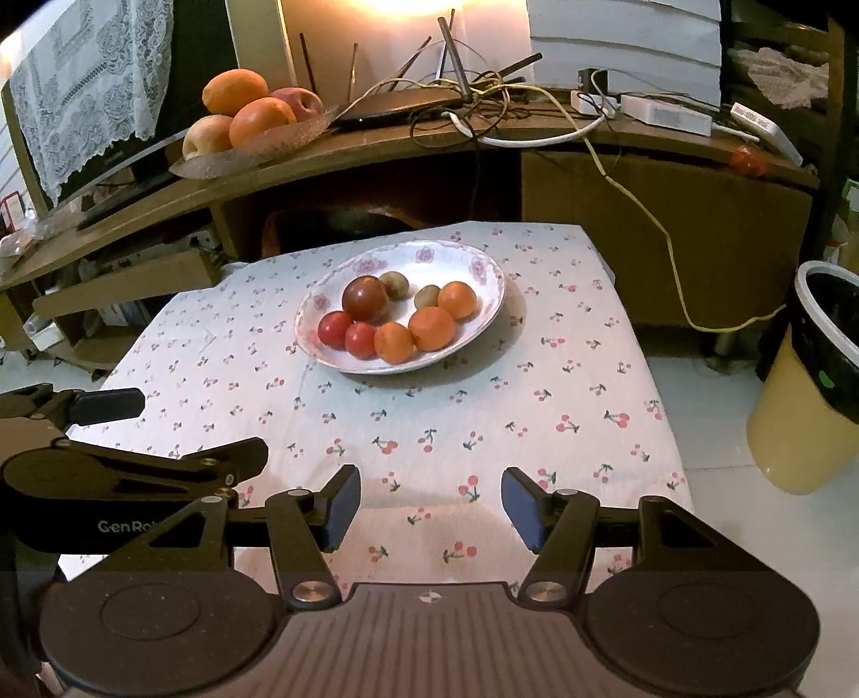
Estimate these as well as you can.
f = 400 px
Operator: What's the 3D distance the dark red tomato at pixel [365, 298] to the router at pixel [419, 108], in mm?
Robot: 320 mm
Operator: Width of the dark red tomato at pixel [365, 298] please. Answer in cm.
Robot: 3.8 cm
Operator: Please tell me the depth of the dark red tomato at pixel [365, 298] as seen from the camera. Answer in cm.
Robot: 32.0 cm
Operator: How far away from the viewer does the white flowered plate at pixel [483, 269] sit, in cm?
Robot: 34.1 cm
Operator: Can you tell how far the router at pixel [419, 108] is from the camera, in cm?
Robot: 44.3 cm
